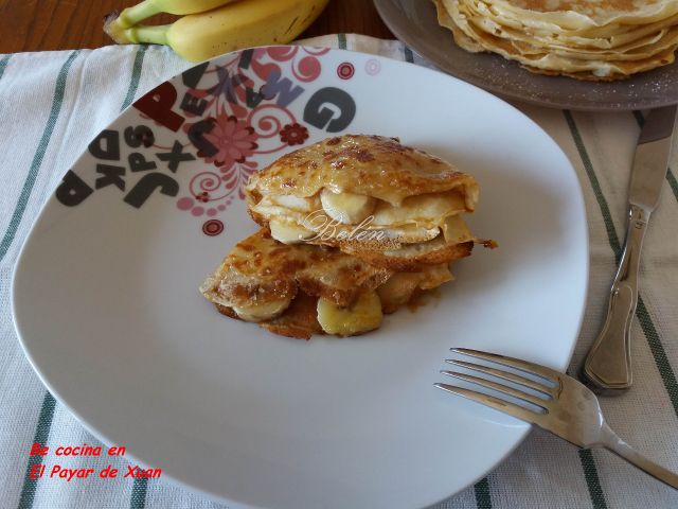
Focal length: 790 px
**Question:** Which is larger when measured along its greatest length, the golden brown crepe at [310, 287] or the fork tine at [503, 375]?
**Answer:** The golden brown crepe.

**Question:** In the real world, how wide is the fork tine at [503, 375]?
**Answer:** 3 mm.

**Question:** Report the depth value at the banana slice at [351, 315].
**Answer:** 346 mm.

**Question:** longest dimension the banana slice at [351, 315]
**Answer:** 28 mm.

**Question:** Report the depth value at the knife handle at [620, 316].
**Answer:** 356 mm.

